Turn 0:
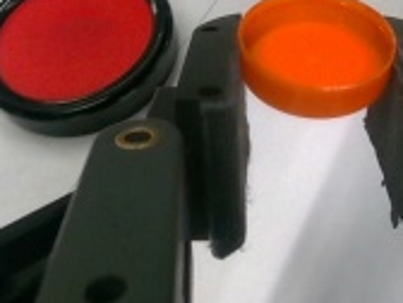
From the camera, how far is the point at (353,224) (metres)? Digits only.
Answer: 0.152
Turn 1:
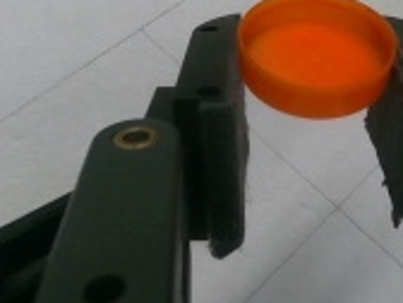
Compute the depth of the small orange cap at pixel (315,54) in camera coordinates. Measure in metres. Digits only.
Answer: 0.102
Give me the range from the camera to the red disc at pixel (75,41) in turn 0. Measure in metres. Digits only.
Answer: 0.185
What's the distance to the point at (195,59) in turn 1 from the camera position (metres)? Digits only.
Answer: 0.095
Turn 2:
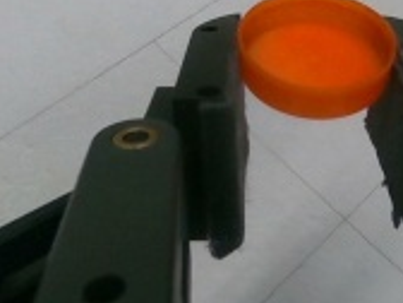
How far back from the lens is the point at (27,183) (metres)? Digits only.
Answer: 0.165
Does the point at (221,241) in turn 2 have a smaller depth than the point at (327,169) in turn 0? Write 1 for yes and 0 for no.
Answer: 1
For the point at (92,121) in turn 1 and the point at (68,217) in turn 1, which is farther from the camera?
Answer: point at (92,121) in turn 1
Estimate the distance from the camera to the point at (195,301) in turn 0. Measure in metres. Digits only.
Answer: 0.150
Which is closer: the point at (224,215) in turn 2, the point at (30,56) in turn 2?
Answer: point at (224,215) in turn 2
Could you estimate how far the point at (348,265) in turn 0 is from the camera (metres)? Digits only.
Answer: 0.147
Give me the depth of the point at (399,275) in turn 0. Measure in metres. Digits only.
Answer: 0.143
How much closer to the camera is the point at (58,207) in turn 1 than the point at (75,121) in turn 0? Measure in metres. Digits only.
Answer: 0.091
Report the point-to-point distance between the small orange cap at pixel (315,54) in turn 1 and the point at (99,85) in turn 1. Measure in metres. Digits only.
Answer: 0.093
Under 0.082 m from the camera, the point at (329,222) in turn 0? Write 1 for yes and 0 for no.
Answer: 0
